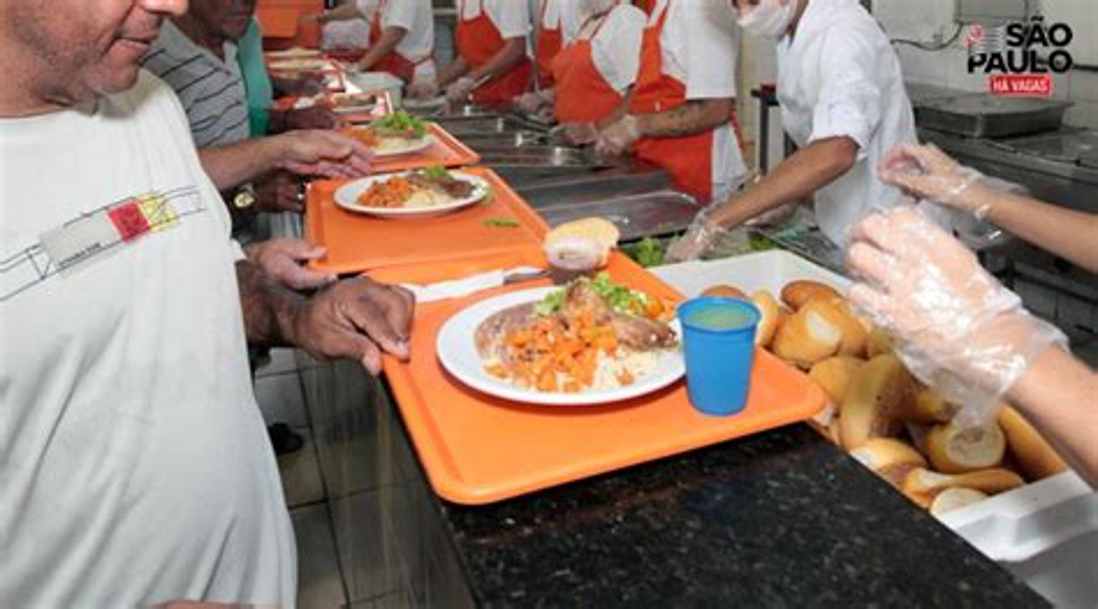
Measured along its longest side, the blue plastic cup seen at (719, 353) is about 11.0 cm.
The distance between the camera and the white plate seen at (480, 380) comes out to 119.4 cm.
From the camera's viewpoint, the farther of the plate of food seen at (566, 343) and the transparent plastic glove seen at (943, 311) is the plate of food.
The physical length of the plate of food seen at (566, 343) comes to roughly 24.8 cm.
The width across the blue plastic cup seen at (719, 353) works out to 6.5 cm.
The transparent plastic glove seen at (943, 311) lies at a distance from the white plate seen at (480, 380) of about 43.7 cm.
